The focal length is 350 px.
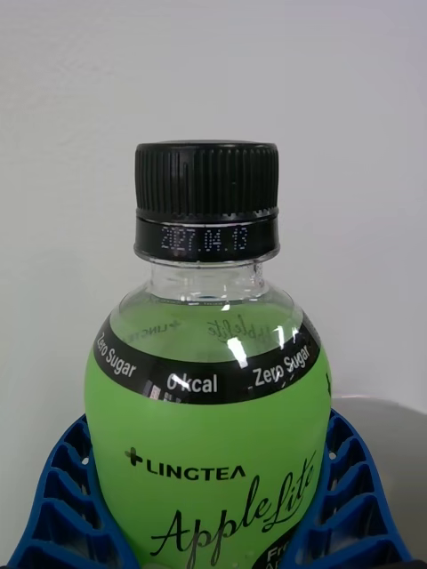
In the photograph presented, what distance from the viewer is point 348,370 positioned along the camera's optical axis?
1.305 ft

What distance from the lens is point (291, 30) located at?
250 mm

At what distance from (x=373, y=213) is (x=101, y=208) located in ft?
0.833

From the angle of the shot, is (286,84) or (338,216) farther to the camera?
(338,216)

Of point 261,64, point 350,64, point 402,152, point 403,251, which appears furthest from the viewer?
point 403,251

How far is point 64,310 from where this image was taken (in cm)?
23.6

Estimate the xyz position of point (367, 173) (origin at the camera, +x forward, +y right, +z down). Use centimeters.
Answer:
(31.8, 14.3, -10.3)

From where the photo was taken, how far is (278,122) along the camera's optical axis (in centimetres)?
26.7

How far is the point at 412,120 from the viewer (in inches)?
12.47

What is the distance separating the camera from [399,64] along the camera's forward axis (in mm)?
296

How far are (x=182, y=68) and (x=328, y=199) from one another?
6.26 inches

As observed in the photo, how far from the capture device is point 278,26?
0.809 ft

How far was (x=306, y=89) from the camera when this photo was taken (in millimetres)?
267

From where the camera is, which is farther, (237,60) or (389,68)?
(389,68)

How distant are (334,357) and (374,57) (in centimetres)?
28.2

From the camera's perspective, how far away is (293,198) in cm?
29.5

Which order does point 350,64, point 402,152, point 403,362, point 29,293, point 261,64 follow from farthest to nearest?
point 403,362, point 402,152, point 350,64, point 261,64, point 29,293

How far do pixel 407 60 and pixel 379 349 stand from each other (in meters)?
0.296

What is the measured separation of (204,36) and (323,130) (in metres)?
0.115

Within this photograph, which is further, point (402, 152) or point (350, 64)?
point (402, 152)

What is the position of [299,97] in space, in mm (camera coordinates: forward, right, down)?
(267, 67, -145)

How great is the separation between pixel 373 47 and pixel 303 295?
0.213 meters

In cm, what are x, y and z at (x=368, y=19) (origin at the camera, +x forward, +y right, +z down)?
(27.2, 12.3, -21.0)
